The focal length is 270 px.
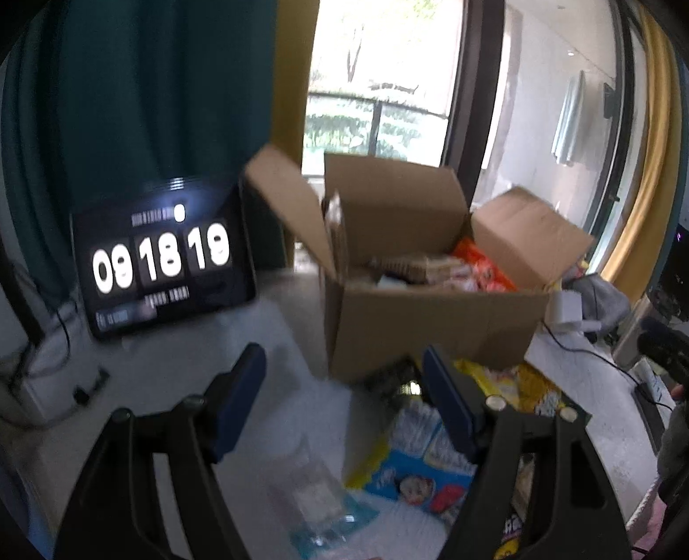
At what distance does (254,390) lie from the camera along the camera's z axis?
99 mm

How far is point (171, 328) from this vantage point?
0.300 m

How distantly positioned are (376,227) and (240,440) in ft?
1.193

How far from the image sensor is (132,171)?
0.248 m

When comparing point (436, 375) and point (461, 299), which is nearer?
point (436, 375)

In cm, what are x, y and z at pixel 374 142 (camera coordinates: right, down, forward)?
(21.9, -98.7, 176.4)

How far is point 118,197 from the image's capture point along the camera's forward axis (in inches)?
9.33

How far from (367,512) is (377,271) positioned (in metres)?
0.370

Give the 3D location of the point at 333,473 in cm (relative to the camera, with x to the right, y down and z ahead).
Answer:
(-1.0, 17.4, 19.8)

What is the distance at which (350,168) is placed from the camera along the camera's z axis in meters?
0.436

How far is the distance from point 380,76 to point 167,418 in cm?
206.5

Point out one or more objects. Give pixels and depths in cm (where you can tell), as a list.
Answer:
- blue packet [414,471]: 16.9 cm
- table [176,383]: 24.0 cm
- clear plastic bag [313,494]

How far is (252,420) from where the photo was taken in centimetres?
23.0

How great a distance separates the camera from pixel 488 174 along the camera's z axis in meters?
1.925

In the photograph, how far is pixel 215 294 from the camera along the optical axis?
32.3 cm

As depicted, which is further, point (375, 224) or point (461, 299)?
point (375, 224)

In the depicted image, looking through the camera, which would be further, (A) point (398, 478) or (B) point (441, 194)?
(B) point (441, 194)

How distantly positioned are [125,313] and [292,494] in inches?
10.93
